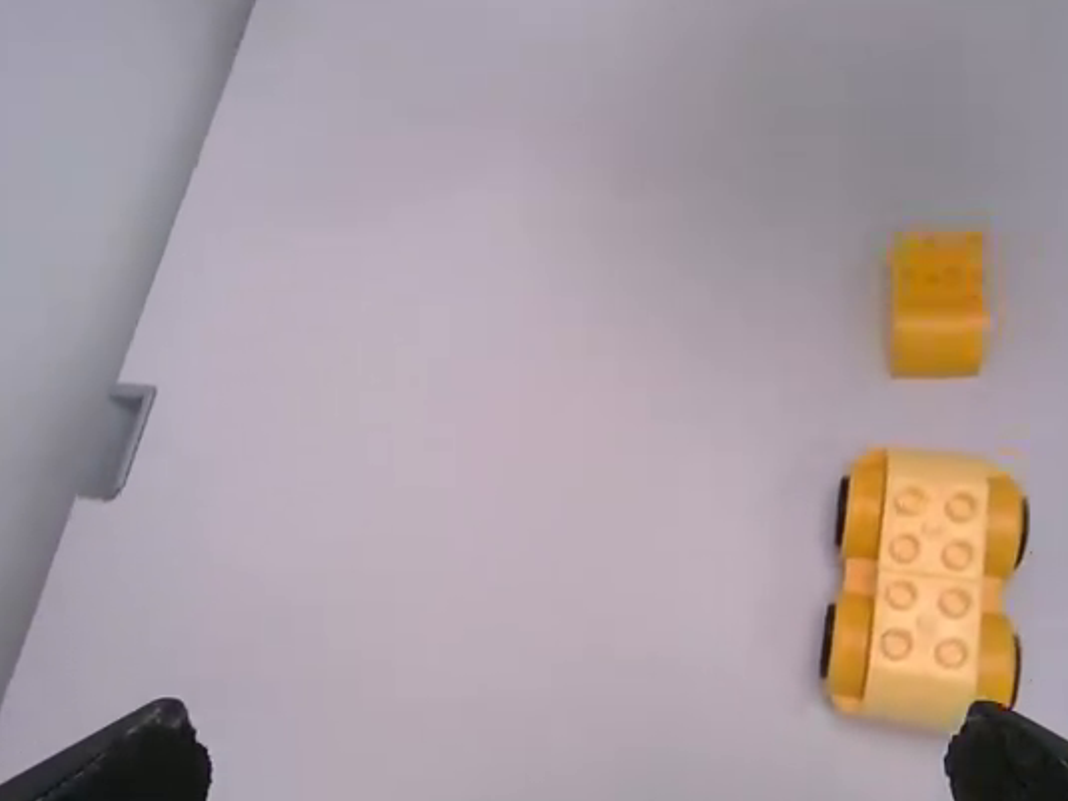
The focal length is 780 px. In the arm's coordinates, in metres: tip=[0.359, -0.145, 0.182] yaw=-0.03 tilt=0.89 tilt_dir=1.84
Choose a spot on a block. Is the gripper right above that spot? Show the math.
Block: pixel (941, 306)
Going straight down, the gripper lands at: (773, 762)
Offset right in the picture ≈ 0.079 m
Offset up in the picture ≈ 0.159 m
Picture right, in the arm's axes = (cos(yaw), sin(yaw)) = (cos(-0.03), sin(-0.03)) = (1.000, -0.030)
Picture up, in the arm's axes = (-sin(yaw), cos(yaw)) = (0.030, 1.000)
Move = offset right × picture right + offset up × picture up = 0.079 × (1.000, -0.030) + 0.159 × (0.030, 1.000) = (0.084, 0.157) m
Target = tip + move = (0.359, -0.145) + (0.084, 0.157) = (0.443, 0.012) m
Distance to move = √(0.084² + 0.157²) = 0.178 m
Lined up (within 0.02 m)? 0.178 ≥ 0.02, so no
